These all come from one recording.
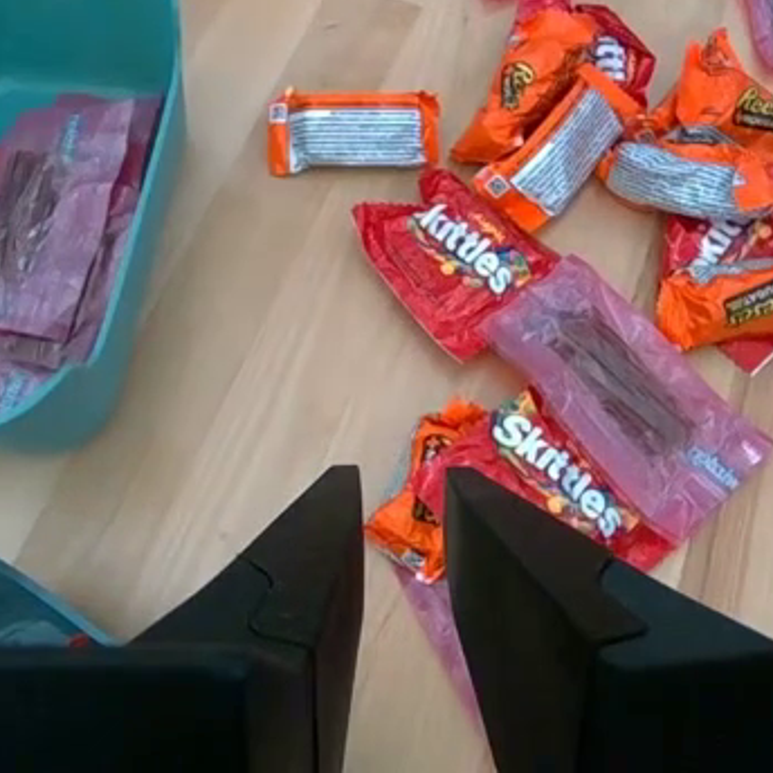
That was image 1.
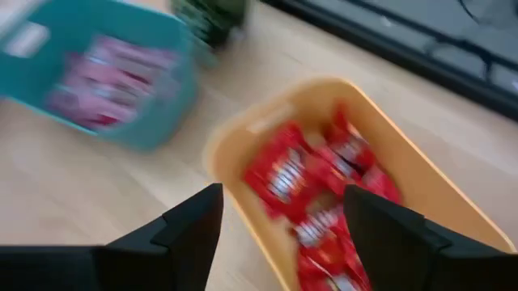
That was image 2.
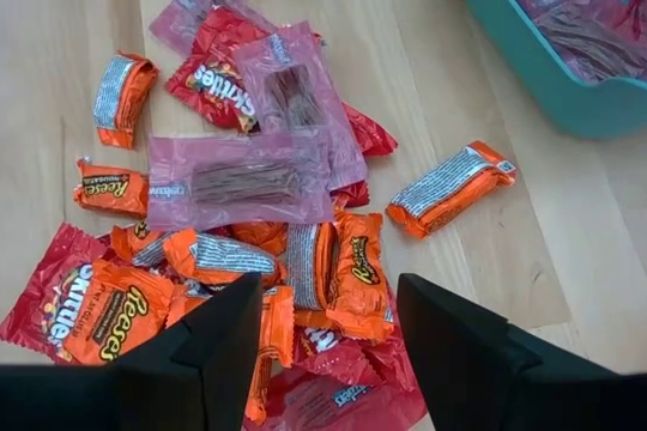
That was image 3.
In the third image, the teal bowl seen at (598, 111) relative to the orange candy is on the right.
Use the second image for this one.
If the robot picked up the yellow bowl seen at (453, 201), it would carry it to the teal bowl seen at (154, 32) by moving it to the left in the frame.
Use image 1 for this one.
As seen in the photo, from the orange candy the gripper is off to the left.
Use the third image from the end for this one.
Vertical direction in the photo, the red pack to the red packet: down.
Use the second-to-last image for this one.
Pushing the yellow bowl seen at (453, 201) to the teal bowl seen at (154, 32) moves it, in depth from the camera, farther
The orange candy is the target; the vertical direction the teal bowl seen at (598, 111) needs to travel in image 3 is down.
